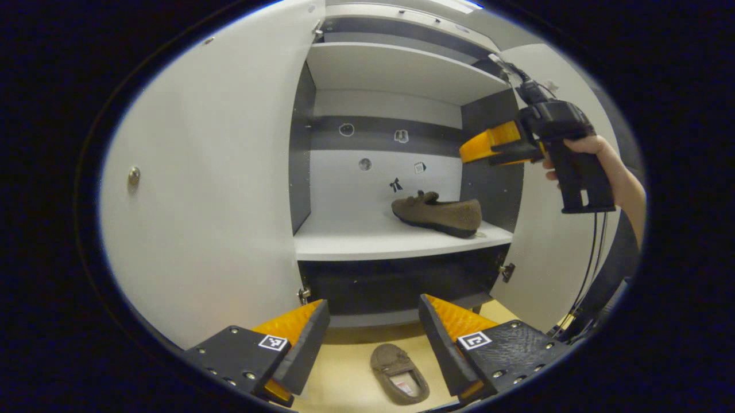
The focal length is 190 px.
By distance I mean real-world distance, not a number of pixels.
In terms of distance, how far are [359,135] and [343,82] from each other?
184mm

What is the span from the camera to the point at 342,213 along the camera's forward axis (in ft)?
1.59

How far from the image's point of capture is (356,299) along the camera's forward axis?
1.304ft

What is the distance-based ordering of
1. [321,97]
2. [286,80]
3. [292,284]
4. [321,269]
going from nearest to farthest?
[286,80], [292,284], [321,97], [321,269]

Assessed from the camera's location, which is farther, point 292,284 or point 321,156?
point 321,156

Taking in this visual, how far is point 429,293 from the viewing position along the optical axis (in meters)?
0.41

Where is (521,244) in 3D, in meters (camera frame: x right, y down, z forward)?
(0.335, 0.090, 0.289)

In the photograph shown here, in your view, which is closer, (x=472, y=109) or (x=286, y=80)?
(x=286, y=80)

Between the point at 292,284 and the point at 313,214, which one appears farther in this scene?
the point at 313,214

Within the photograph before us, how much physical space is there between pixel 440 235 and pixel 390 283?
0.753 ft

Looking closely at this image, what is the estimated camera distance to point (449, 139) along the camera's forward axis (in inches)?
18.58

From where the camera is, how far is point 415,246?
0.942 feet

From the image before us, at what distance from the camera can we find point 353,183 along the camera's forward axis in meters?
0.47

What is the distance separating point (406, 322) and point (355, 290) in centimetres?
16.7

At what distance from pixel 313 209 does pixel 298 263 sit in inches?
8.78

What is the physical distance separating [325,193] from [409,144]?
27.4 cm

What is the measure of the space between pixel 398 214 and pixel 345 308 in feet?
0.92

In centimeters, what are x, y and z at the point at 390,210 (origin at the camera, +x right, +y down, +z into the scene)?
(5.9, 0.5, 50.1)

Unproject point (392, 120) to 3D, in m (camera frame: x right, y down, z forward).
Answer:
(0.065, -0.275, 0.445)

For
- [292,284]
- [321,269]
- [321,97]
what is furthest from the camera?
[321,269]

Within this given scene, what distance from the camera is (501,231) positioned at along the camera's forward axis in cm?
34.1

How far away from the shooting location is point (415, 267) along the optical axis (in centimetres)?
53.5

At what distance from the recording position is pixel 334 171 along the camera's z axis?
1.517ft
